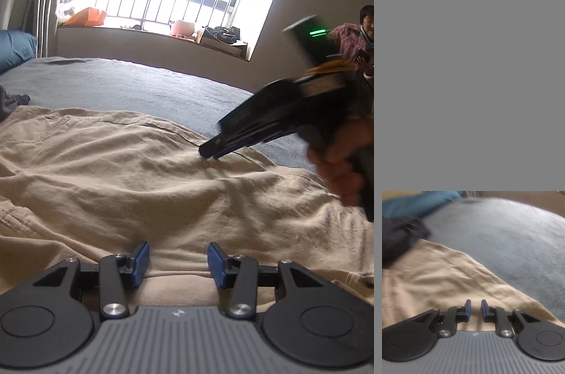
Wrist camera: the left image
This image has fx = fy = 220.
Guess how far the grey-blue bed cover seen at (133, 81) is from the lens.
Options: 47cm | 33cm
47cm
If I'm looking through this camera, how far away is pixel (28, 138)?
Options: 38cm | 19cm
19cm
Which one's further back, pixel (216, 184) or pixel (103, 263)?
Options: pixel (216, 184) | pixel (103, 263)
pixel (216, 184)
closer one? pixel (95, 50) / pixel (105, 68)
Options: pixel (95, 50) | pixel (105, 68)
pixel (105, 68)
